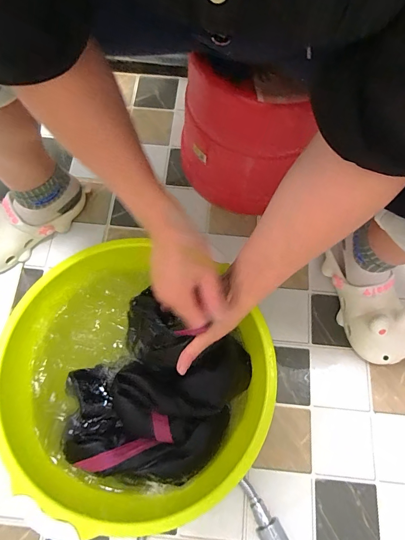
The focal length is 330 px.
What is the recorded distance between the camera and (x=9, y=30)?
0.948ft

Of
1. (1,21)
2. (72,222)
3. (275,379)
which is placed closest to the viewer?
(1,21)

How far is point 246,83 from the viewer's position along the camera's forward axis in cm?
45.1

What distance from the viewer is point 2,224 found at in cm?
60.8

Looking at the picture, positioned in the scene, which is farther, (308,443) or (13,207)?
(13,207)

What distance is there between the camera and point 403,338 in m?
0.533

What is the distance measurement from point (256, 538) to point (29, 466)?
0.339 m

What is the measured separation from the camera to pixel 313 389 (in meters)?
0.563

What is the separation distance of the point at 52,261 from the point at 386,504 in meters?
0.690

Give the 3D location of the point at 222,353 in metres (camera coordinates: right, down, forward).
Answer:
(0.027, 0.113, 0.452)

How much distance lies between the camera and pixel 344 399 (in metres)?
0.554

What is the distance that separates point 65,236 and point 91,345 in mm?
266

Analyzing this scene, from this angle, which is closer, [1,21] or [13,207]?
[1,21]

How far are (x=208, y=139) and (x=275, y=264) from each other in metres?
0.314

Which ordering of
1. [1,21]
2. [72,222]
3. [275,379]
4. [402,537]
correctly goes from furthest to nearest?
[72,222]
[402,537]
[275,379]
[1,21]

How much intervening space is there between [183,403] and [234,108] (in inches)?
16.83

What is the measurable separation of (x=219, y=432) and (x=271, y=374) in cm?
10.8

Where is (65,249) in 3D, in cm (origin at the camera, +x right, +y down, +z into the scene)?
(-26.8, -4.0, 65.3)

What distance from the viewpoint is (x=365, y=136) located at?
0.259m

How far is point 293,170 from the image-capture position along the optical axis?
1.058 feet

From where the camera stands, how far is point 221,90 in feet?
1.602

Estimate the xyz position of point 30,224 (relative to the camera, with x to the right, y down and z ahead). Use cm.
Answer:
(-30.7, -8.1, 59.5)

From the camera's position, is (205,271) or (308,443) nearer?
(205,271)
